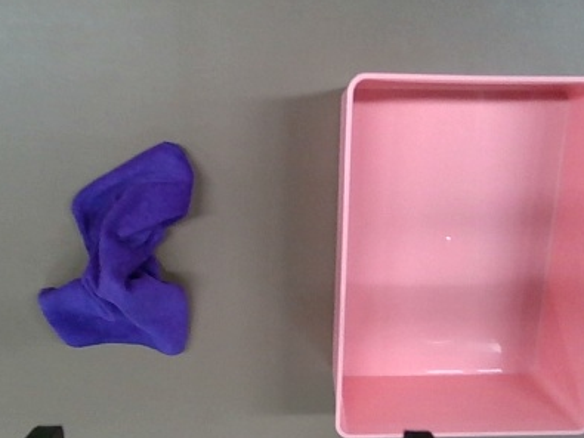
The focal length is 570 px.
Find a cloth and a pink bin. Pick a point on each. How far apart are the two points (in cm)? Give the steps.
Cloth: at (120, 304), depth ≈ 52.9 cm
Pink bin: at (485, 187), depth ≈ 57.0 cm
Offset across the image ≈ 37.0 cm
Depth offset = 57.0 - 52.9 = 4.1 cm
Total distance = √(offset across the image² + depth offset²) = √(37.0² + 4.1²) = 37.2 cm
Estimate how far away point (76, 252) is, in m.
0.57
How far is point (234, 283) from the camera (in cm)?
58.8
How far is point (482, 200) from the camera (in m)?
0.57
